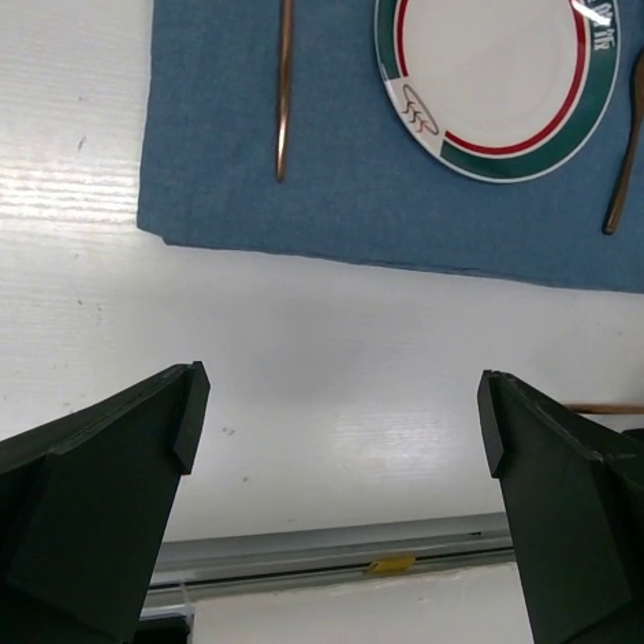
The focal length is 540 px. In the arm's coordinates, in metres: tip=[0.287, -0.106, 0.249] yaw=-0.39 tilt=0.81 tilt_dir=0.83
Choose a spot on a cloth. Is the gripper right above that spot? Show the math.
Cloth: pixel (365, 198)
Going straight down, the gripper lands at: (236, 301)
Offset right in the picture ~ 0.090 m
Offset up in the picture ~ 0.072 m
Picture right, in the arm's axes = (cos(yaw), sin(yaw)) = (cos(-0.39), sin(-0.39)) = (0.925, -0.380)
Picture up, in the arm's axes = (-sin(yaw), cos(yaw)) = (0.380, 0.925)
Move = offset right * picture right + offset up * picture up = 0.090 * (0.925, -0.380) + 0.072 * (0.380, 0.925) = (0.111, 0.032) m
New position = tip + move = (0.287, -0.106) + (0.111, 0.032) = (0.398, -0.074) m
Length of the move = sqrt(0.111**2 + 0.032**2) = 0.116 m
Lined up (within 0.02 m)? 0.116 >= 0.02, so no
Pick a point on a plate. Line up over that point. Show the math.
Plate: pixel (499, 75)
Going straight down, the gripper lands at: (236, 301)
Offset right in the picture ~ 0.195 m
Offset up in the picture ~ 0.167 m
Picture right, in the arm's axes = (cos(yaw), sin(yaw)) = (cos(-0.39), sin(-0.39)) = (0.925, -0.380)
Picture up, in the arm's axes = (-sin(yaw), cos(yaw)) = (0.380, 0.925)
Move = offset right * picture right + offset up * picture up = 0.195 * (0.925, -0.380) + 0.167 * (0.380, 0.925) = (0.244, 0.080) m
New position = tip + move = (0.287, -0.106) + (0.244, 0.080) = (0.531, -0.026) m
Length of the move = sqrt(0.244**2 + 0.080**2) = 0.257 m
Lined up before the move (within 0.02 m)? 0.257 >= 0.02, so no
